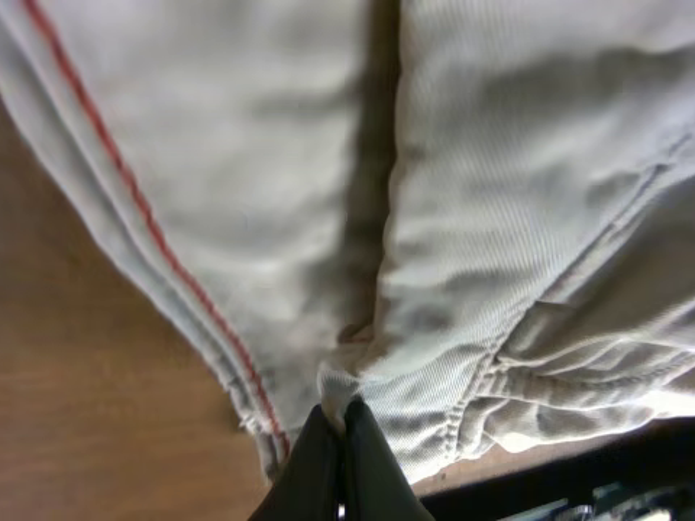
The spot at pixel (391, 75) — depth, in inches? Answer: 2.5
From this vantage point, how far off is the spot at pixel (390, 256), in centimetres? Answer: 8.6
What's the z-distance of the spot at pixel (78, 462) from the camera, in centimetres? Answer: 10.0
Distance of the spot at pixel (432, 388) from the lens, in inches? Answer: 5.0
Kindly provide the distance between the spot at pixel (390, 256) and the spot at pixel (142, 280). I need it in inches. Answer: 1.6
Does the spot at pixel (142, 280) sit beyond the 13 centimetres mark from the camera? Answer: no
